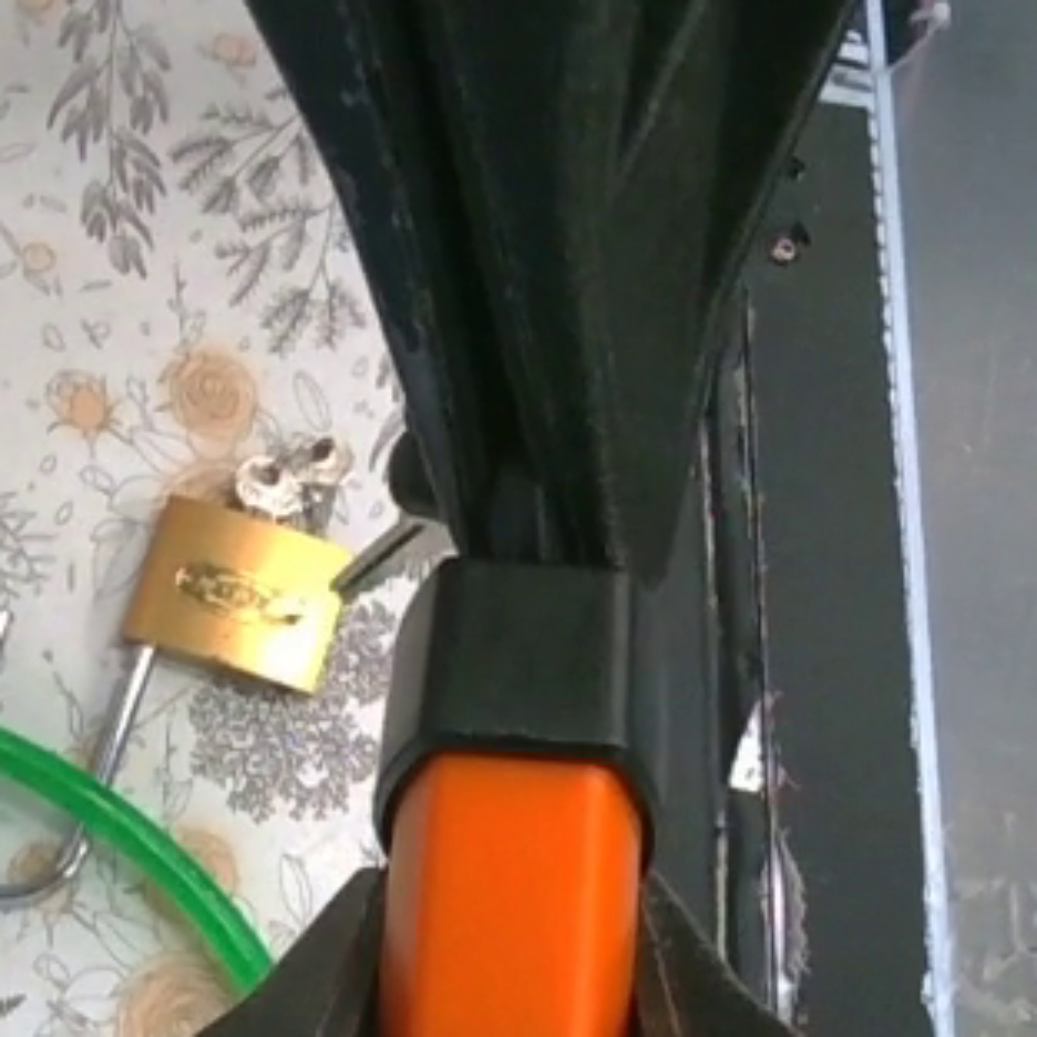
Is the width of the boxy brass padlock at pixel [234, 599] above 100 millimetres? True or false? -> false
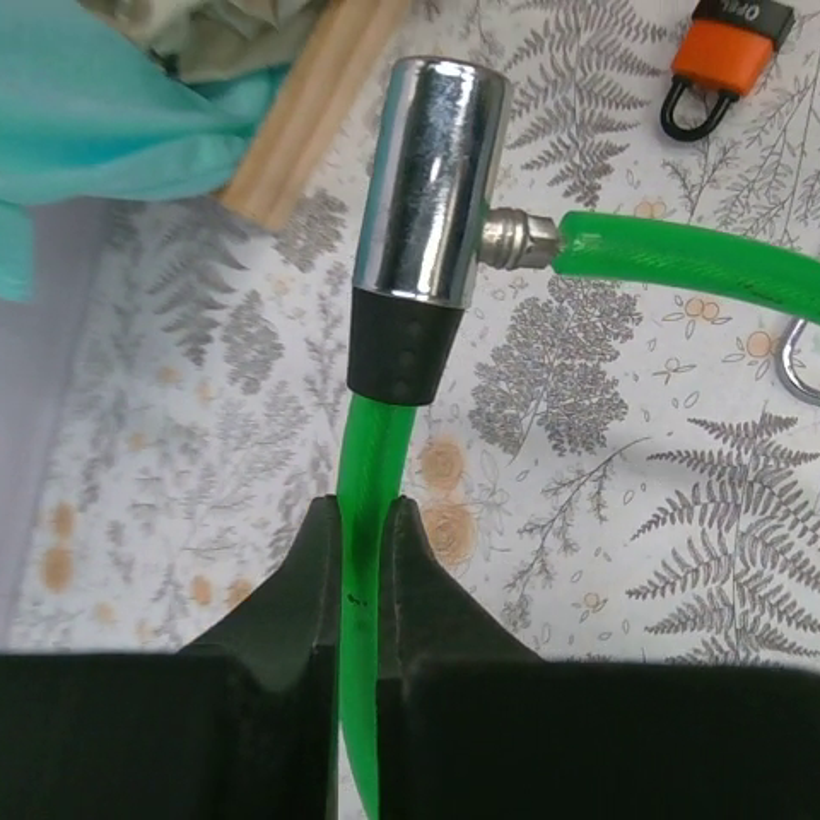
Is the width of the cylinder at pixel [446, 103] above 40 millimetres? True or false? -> false
